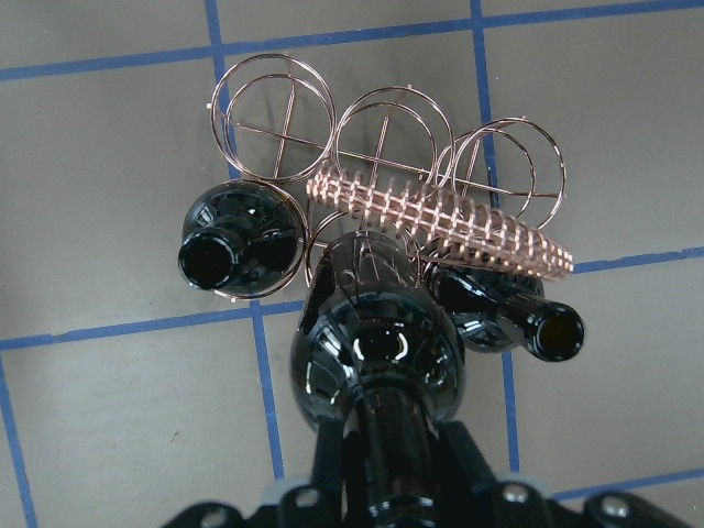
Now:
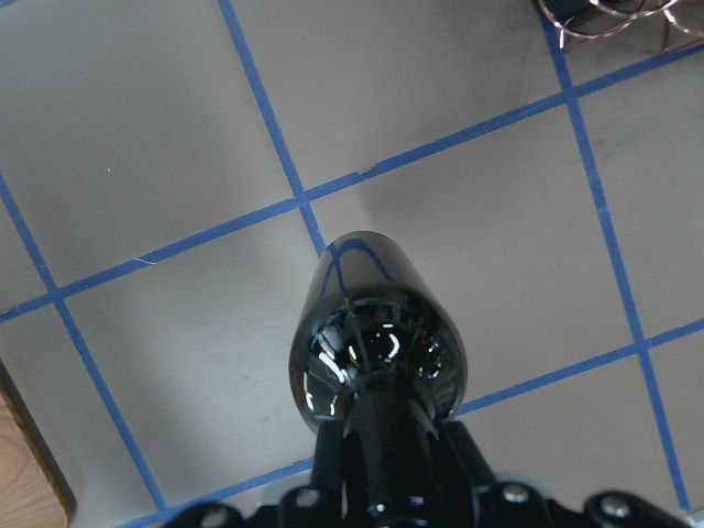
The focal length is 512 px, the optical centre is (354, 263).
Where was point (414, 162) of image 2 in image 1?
[105, 338]
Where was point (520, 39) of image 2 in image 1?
hidden
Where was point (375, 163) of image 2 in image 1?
[68, 331]
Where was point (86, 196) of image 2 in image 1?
out of view
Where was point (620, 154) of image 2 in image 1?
hidden
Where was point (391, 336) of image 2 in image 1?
moved
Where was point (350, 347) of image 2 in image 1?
moved
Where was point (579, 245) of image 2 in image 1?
[245, 442]
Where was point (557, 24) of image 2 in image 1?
hidden
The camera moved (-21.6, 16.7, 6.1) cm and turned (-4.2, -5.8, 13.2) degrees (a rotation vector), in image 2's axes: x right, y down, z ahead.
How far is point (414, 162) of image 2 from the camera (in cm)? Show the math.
In image 1: (105, 338)
Lens distortion: small
Without the rotation = (105, 338) rotated by (4.2, 5.8, -13.2) degrees = (186, 344)
Shift in x = 186 - 414 = -228 px
Pixels from centre = 186 - 354 = -168 px
Depth = (focal length · move right - pixels from centre · move ahead) / shift = (512 · (-21.6) - (-168) · 6.1) / (-228) = (-11059.2 - (-1024.8)) / (-228) = -10034.4 / (-228) = 44.0 cm
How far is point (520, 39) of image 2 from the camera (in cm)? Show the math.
In image 1: hidden, so can't triangulate
Depth by eye ≈ 42.2 cm
